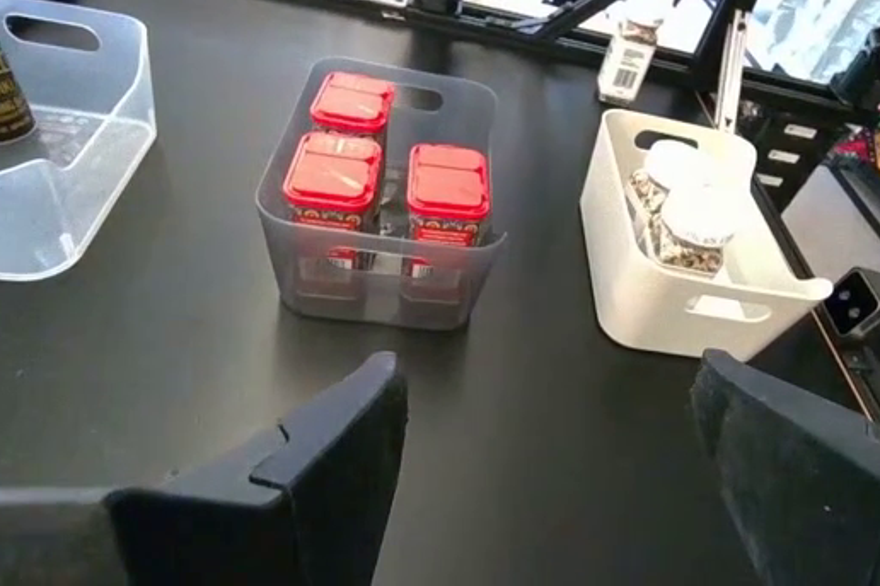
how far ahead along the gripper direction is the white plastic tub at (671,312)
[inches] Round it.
9
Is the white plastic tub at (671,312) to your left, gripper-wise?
Nope.
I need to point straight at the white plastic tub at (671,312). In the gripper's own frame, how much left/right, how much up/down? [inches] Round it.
4 to the right, 3 down
